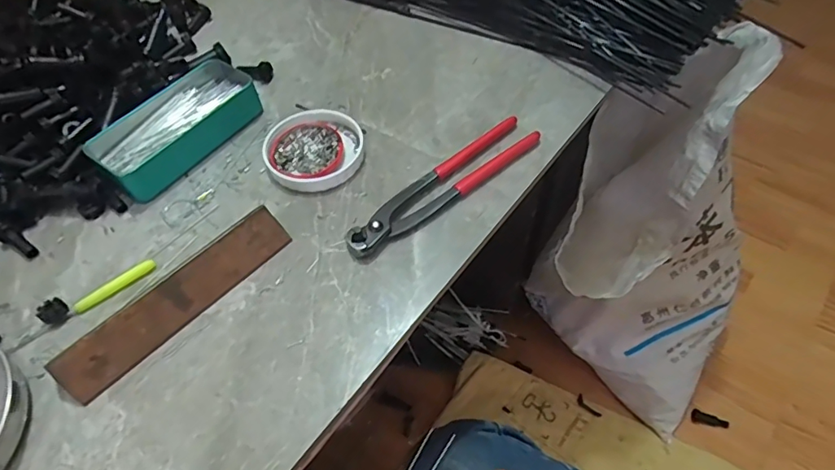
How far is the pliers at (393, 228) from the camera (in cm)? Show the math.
Edges: (348, 245), (539, 131)
Physical size across the view ~ 18.9 cm
Size in the image = sqrt((539 - 348)**2 + (245 - 131)**2) = 222 px
Focal length ~ 520 px
Distance from the camera = focal length * physical size / size in the image = 520 * 18.9 / 222 = 44.3 cm
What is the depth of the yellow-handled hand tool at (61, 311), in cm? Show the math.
Edges: (39, 319), (156, 266)
Physical size across the view ~ 9.8 cm
Size in the image = sqrt((156 - 39)**2 + (319 - 266)**2) = 128 px
Distance from the camera = focal length * physical size / size in the image = 520 * 9.8 / 128 = 39.8 cm
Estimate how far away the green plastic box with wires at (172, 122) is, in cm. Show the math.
Edges: (111, 177), (252, 77)
Physical size across the view ~ 16.2 cm
Size in the image = sqrt((252 - 111)**2 + (177 - 77)**2) = 173 px
Distance from the camera = focal length * physical size / size in the image = 520 * 16.2 / 173 = 48.7 cm
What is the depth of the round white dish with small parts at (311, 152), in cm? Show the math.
Edges: (261, 151), (364, 151)
Physical size across the view ~ 9.3 cm
Size in the image = 364 - 261 = 103 px
Distance from the camera = focal length * physical size / size in the image = 520 * 9.3 / 103 = 47.0 cm
